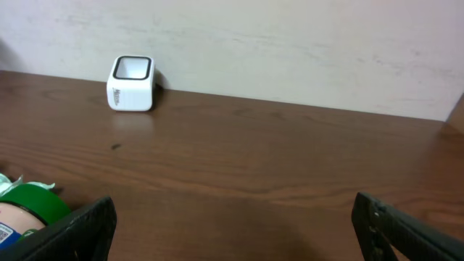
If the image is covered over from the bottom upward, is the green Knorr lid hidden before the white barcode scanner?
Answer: Yes.
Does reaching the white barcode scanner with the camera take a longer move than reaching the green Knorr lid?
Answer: Yes.
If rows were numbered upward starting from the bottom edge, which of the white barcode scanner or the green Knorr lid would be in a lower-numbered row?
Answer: The green Knorr lid.
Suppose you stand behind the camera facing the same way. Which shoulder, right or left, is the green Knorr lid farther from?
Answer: Right.
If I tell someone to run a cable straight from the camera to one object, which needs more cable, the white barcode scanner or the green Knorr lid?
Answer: The white barcode scanner.
